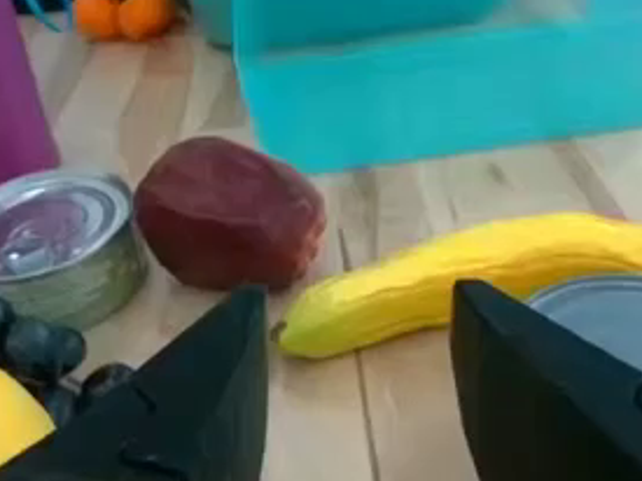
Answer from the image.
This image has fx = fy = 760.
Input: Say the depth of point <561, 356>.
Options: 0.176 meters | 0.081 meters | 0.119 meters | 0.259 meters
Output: 0.081 meters
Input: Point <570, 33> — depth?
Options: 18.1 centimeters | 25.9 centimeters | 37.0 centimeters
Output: 37.0 centimeters
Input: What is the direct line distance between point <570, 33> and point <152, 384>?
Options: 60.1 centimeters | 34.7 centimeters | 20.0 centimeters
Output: 34.7 centimeters
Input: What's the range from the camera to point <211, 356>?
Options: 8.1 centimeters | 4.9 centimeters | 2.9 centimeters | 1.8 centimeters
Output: 8.1 centimeters
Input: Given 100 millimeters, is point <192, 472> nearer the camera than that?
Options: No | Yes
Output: Yes
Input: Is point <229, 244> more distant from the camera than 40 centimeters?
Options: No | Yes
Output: No
